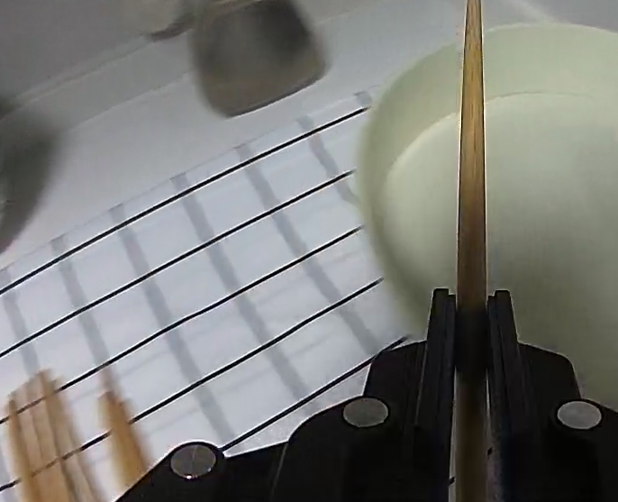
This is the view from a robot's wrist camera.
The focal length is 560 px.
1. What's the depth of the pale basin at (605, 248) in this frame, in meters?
0.292m
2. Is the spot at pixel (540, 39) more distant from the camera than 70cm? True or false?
False
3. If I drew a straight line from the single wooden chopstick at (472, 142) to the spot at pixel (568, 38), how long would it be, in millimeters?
244mm
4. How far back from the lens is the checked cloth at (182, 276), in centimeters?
33.6cm
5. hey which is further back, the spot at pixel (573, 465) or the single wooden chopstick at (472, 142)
The single wooden chopstick at (472, 142)
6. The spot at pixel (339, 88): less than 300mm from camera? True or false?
False
